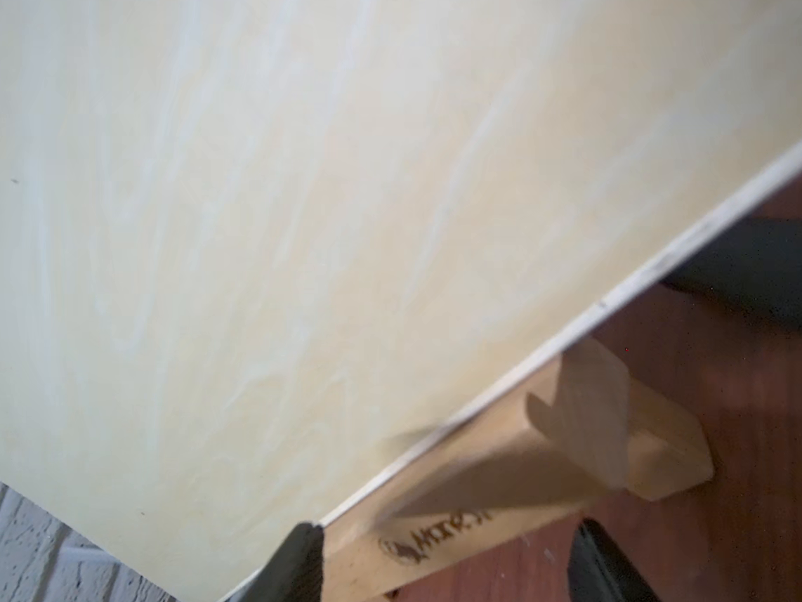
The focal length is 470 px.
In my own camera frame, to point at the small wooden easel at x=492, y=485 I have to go up.
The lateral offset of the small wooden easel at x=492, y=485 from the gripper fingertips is 0.7 cm right.
